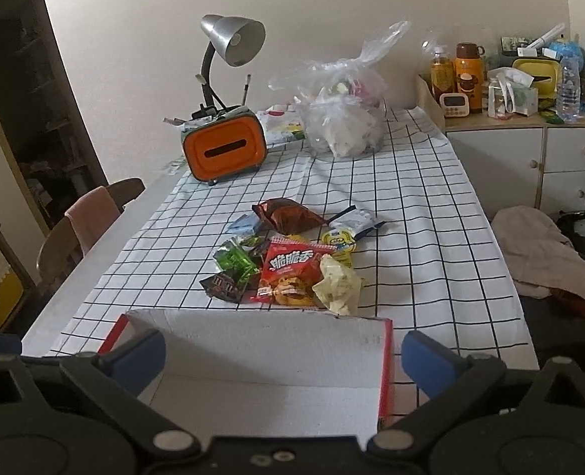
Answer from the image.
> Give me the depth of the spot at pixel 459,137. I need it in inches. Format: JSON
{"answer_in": 33}
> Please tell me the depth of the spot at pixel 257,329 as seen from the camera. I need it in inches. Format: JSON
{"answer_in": 13}
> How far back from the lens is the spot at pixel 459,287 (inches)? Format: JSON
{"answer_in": 18}
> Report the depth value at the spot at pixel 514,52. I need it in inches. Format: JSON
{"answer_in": 36}
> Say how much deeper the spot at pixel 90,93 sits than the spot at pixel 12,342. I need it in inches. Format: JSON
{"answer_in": 41}
